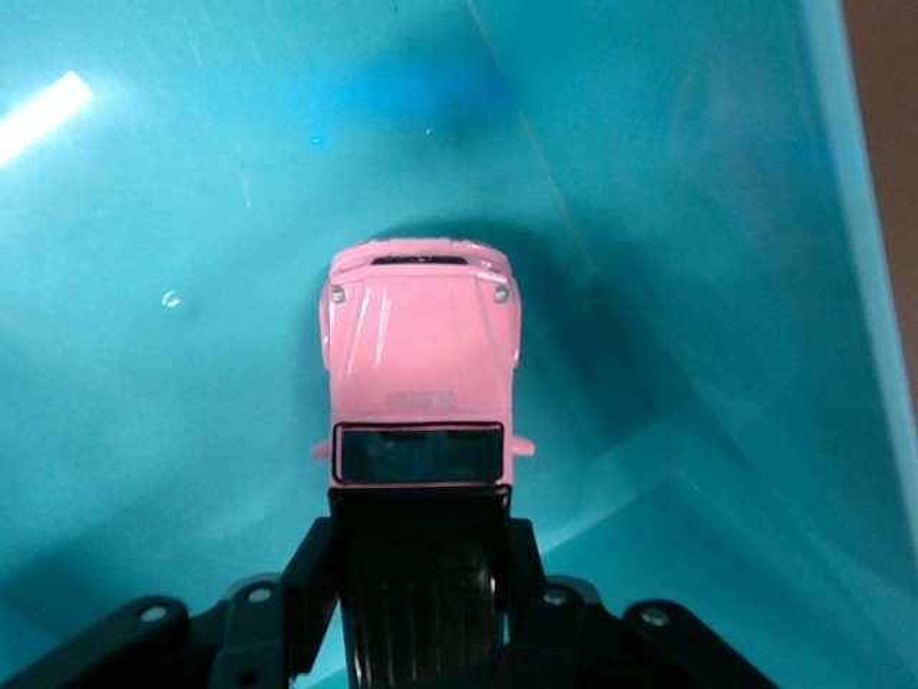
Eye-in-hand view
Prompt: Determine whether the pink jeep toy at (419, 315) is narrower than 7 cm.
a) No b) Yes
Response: b) Yes

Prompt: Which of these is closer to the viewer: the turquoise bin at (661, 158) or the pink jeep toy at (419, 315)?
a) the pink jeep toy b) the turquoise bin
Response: b) the turquoise bin

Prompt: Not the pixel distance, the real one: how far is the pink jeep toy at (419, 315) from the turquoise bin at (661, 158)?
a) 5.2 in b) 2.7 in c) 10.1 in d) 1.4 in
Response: b) 2.7 in

